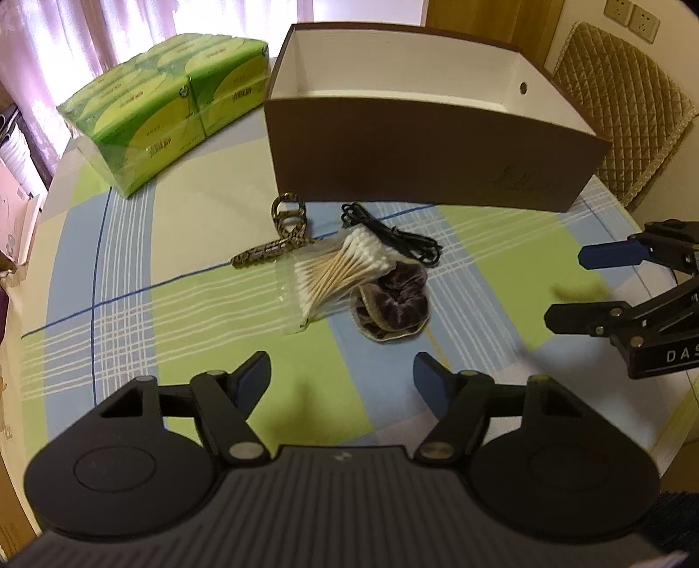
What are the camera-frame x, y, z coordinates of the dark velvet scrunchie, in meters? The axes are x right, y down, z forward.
(0.037, 0.016, 0.227)
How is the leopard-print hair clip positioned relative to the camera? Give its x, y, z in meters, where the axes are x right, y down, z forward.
(-0.054, -0.037, 0.276)
